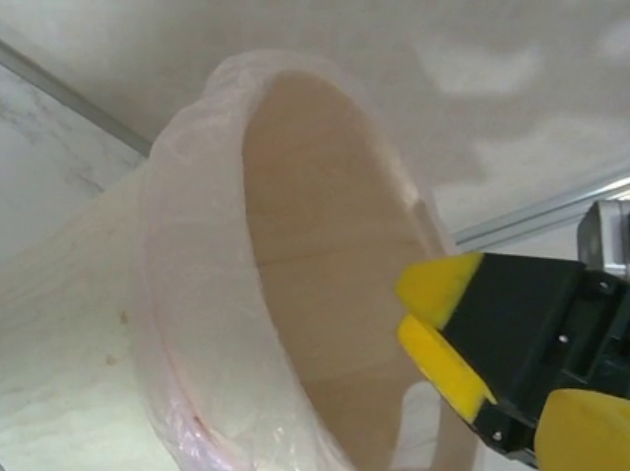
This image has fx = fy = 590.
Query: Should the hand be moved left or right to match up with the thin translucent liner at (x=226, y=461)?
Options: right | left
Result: left
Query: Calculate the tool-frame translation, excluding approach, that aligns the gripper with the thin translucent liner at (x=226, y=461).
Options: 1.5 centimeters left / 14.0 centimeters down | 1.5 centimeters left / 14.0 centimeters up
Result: 1.5 centimeters left / 14.0 centimeters down
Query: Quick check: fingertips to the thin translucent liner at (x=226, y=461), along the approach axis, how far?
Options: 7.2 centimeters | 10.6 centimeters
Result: 10.6 centimeters
